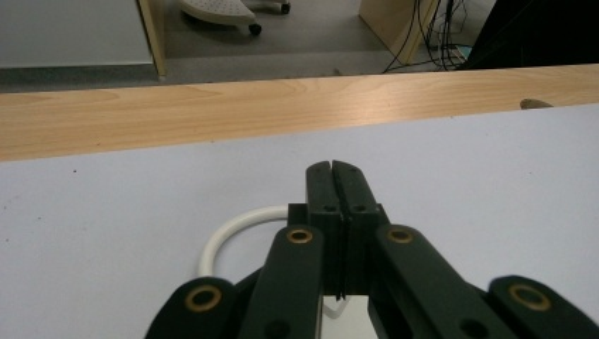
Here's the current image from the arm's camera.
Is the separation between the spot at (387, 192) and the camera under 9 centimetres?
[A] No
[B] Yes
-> A
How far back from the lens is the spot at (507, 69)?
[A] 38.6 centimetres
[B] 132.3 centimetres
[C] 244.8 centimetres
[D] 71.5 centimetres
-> A
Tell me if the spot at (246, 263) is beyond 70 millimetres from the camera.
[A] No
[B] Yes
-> B
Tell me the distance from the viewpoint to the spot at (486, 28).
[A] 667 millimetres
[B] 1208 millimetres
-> B
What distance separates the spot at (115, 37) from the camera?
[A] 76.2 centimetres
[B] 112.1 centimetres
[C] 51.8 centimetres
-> B
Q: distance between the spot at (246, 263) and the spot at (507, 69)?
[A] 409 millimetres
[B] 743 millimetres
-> A
